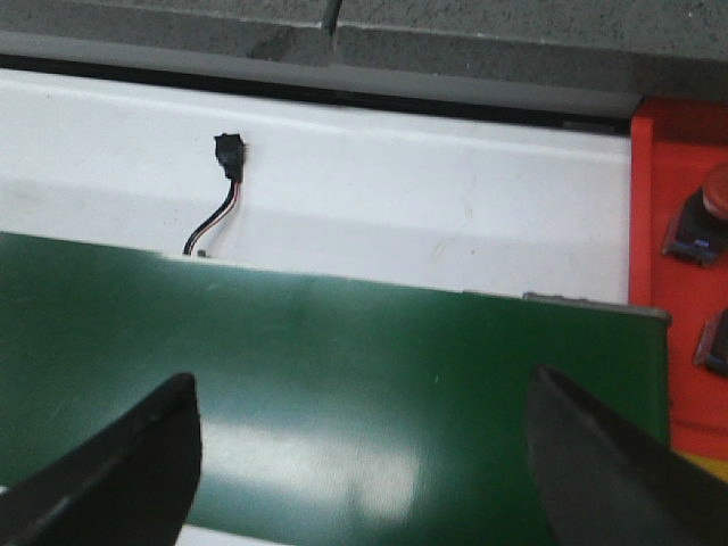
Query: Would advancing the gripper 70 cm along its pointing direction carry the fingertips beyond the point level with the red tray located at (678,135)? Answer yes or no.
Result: Yes
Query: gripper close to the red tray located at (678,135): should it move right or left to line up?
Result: Right
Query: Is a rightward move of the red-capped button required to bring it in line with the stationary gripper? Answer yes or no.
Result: No
